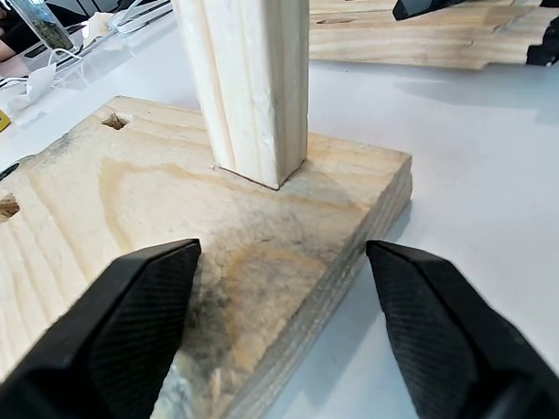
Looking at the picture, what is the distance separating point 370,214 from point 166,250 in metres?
0.07

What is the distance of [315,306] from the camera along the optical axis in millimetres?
86

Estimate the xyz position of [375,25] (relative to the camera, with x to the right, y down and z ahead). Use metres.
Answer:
(0.066, -0.127, 0.202)

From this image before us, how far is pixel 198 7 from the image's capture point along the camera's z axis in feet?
0.29

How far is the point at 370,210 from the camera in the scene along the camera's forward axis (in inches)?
3.77

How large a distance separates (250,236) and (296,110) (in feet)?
0.16

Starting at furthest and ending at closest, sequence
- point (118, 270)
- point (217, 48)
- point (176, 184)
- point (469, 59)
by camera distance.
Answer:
point (469, 59) > point (176, 184) > point (217, 48) > point (118, 270)

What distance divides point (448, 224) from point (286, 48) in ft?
0.32

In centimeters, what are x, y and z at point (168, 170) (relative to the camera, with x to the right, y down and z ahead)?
(-5.3, -1.8, 13.5)

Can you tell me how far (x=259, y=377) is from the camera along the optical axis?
2.89 inches

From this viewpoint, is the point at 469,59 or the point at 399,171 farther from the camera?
the point at 469,59

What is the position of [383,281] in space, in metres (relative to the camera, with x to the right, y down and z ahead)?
(0.032, 0.022, 0.082)

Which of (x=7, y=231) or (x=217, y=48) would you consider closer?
(x=217, y=48)

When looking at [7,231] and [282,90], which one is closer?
[282,90]

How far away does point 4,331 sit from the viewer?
0.10m

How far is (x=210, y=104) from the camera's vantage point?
0.11m

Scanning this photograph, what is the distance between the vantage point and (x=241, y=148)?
109 millimetres

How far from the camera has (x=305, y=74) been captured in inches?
3.87

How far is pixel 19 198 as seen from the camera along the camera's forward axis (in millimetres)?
151

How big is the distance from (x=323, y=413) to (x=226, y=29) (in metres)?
0.12

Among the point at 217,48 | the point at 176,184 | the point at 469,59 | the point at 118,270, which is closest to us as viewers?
the point at 118,270

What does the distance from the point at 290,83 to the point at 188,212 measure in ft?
0.20

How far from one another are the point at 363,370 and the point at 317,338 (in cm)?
1.9
